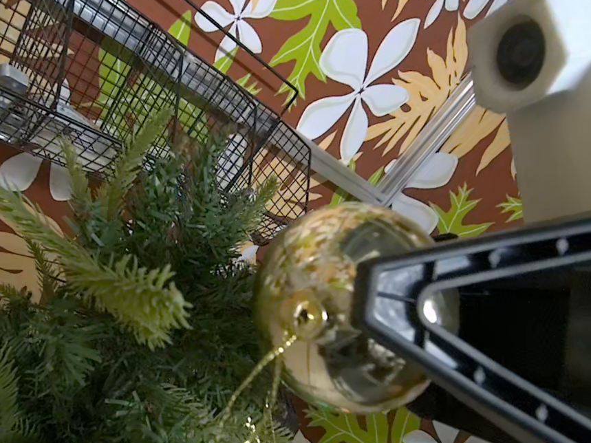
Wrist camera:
The spot at (510, 408) nearer to the lens than the spot at (561, 150)?

yes

Camera distance of the spot at (200, 124)? Use cm. Digits only.

58.8

If you measured straight from the spot at (542, 247) to the spot at (363, 428) with a ruler, what would you get? Use cm. Digits only.

83.5

